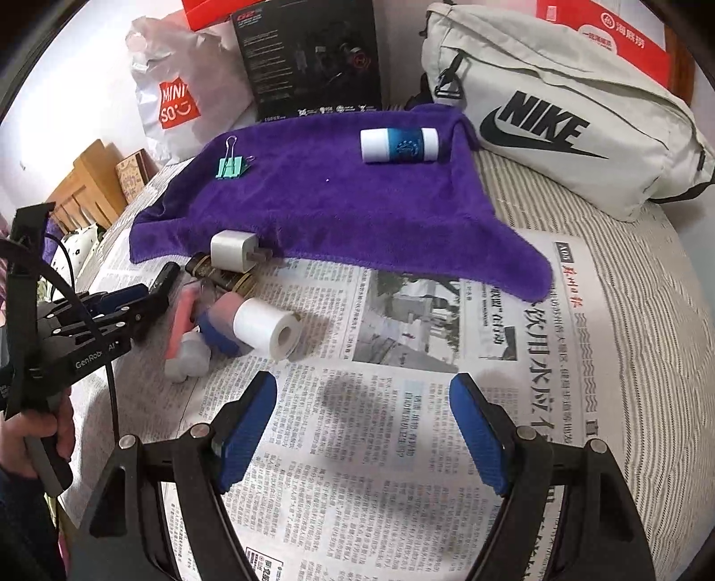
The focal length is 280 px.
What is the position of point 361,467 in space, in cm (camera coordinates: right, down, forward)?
(-0.1, 8.1, 11.9)

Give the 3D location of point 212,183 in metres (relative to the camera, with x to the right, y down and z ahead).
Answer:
(-0.193, -0.155, 0.289)

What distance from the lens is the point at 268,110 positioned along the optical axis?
35.5cm

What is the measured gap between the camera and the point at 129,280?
0.727 ft

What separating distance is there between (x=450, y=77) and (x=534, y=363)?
11.43 inches

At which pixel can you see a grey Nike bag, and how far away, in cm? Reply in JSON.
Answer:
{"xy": [559, 112], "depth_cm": 16.5}

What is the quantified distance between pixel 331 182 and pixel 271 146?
0.479ft

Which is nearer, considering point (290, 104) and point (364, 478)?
point (364, 478)

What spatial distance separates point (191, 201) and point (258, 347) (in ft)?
0.805

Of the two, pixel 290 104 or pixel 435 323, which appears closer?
pixel 435 323

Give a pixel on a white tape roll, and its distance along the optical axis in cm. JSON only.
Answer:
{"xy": [266, 329], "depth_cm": 14.2}

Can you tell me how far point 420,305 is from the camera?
0.170m

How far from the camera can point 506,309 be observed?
0.160 m

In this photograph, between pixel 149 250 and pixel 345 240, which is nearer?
pixel 345 240

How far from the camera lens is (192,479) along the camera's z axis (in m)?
0.049

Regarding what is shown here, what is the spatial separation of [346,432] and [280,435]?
36mm

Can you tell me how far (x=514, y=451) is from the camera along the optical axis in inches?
2.50

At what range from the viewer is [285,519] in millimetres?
104

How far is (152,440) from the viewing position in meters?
0.129
